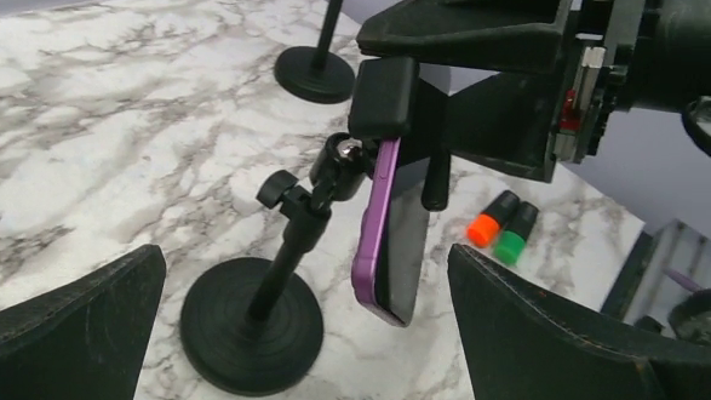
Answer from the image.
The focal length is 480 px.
Should the gripper translate right or left in the image frame to increase separation from the purple-cased phone at (376, 215)?
Answer:
left
From the camera's perspective, does the hand sit right or left of the phone stand at (252, 320)?
Answer:
right
camera-relative depth of the purple-cased phone at (376, 215) versus the phone stand at (252, 320): closer or farther?
Answer:
closer
Compared to the phone stand at (252, 320), which way vertically is the purple-cased phone at (376, 215) in the image, down or up?
Answer:
up
